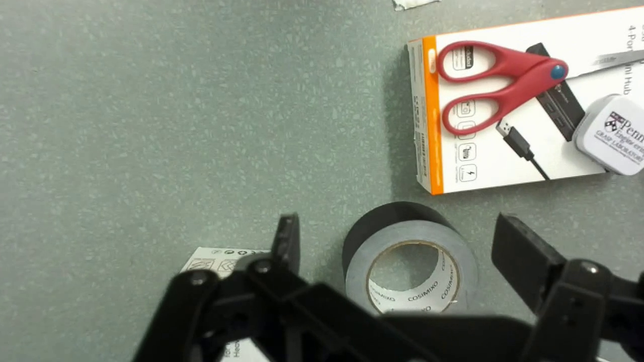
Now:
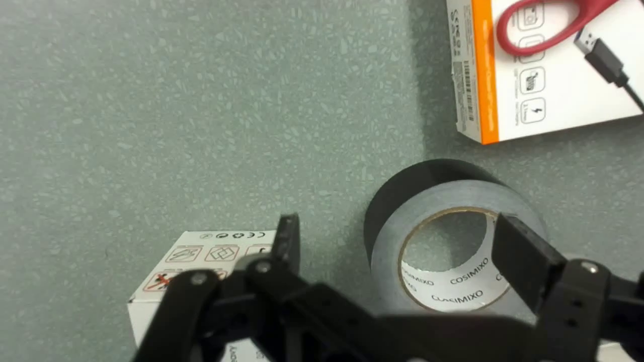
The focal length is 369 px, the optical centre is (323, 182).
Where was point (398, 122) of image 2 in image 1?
[373, 172]
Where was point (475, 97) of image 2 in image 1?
[427, 159]
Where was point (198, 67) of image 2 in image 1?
[223, 121]
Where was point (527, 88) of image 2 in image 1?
[463, 157]
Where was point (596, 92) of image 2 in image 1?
[512, 163]
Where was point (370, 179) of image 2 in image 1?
[349, 213]
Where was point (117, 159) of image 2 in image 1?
[151, 186]
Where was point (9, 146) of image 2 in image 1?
[65, 170]
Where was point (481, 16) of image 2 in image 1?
[432, 105]
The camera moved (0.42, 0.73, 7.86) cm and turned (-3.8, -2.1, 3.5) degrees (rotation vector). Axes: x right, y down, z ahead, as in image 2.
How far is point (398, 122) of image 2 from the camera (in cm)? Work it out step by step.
In image 1: (373, 172)
Lens distortion: small
Without the rotation = (373, 172) rotated by (3.8, 2.1, -3.5) degrees = (386, 144)
Shift in y = 144 − 122 = 22 px
Pixels from centre = 144 − 182 = -38 px
Depth = (focal length × move down − pixels from centre × move ahead) / shift = (369 × 0.73 − (-38) × 7.86) / 22 = (269.37 − (-298.68)) / 22 = 568.05 / 22 = 25.8 cm
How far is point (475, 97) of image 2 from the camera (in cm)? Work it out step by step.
In image 1: (427, 159)
Lens distortion: small
Without the rotation = (427, 159) rotated by (3.8, 2.1, -3.5) degrees = (440, 127)
Shift in x = 440 − 475 = -35 px
Pixels from centre = 440 − 323 = 117 px
Depth = (focal length × move right − pixels from centre × move ahead) / shift = (369 × 0.42 − 117 × 7.86) / (-35) = (154.98 − 919.62) / (-35) = -764.64 / (-35) = 21.8 cm
